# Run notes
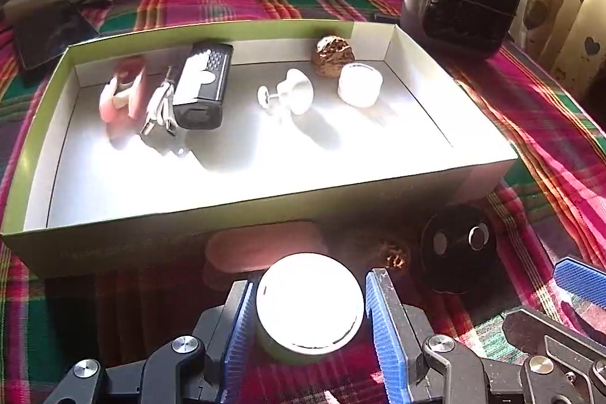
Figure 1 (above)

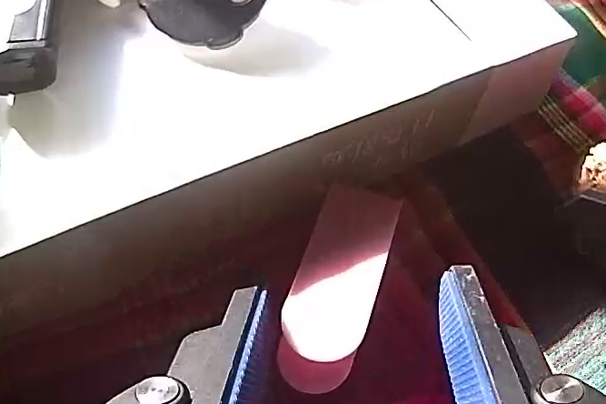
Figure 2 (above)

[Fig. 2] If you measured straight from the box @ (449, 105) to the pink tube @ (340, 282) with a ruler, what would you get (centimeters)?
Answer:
About 5.6 cm.
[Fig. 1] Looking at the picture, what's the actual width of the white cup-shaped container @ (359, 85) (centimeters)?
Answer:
About 2.8 cm.
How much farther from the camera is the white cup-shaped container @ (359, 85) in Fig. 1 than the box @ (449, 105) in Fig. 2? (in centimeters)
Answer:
6.5 cm.
